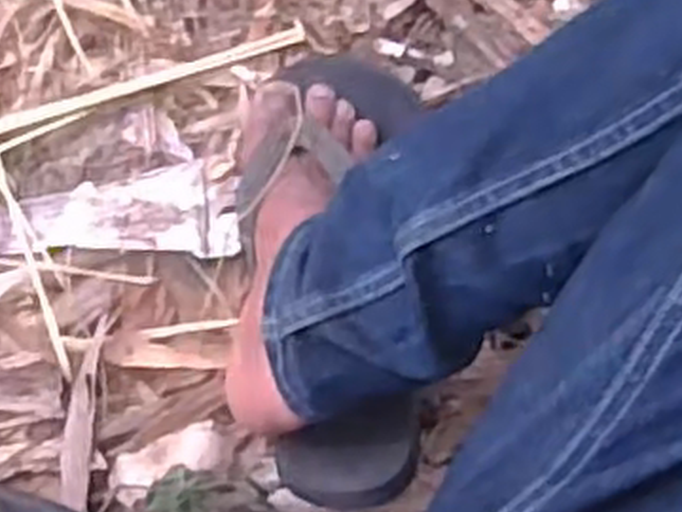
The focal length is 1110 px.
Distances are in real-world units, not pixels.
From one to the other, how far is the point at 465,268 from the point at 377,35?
0.25 meters

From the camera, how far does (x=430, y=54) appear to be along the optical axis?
2.235ft

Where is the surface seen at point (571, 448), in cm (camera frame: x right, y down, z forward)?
(8.3, 7.0, 41.3)

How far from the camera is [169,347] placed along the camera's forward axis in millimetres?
654

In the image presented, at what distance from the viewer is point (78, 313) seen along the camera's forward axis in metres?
0.66

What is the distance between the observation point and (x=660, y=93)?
0.41m

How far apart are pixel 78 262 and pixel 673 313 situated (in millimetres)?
365

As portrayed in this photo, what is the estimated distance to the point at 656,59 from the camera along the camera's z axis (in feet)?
1.36

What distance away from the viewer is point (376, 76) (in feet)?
2.21

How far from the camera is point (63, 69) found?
2.210ft

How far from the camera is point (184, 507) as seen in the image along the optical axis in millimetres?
578

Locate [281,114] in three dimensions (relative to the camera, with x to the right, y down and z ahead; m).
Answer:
(-0.036, -0.082, 0.642)

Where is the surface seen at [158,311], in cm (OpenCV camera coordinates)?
(-11.2, 3.4, 67.0)

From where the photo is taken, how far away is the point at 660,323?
0.40 metres
